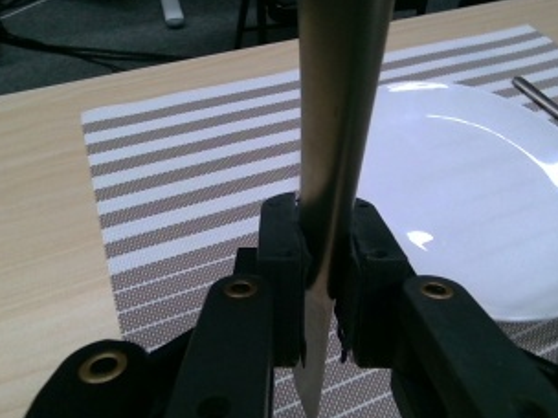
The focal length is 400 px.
[INFO] the spot at pixel (257, 57) distance from lens (centimeters): 36.5
[INFO] more remote of the spot at pixel (268, 242) and the spot at pixel (267, 109): spot at pixel (267, 109)
[INFO] sensor-to-spot at pixel (290, 145) distance (centimeters): 29.9
[INFO] the spot at pixel (111, 268) range from camera (centimeters): 23.4
[INFO] 3D distance between the spot at pixel (268, 242) and the spot at pixel (267, 109) (centimeters): 25.4
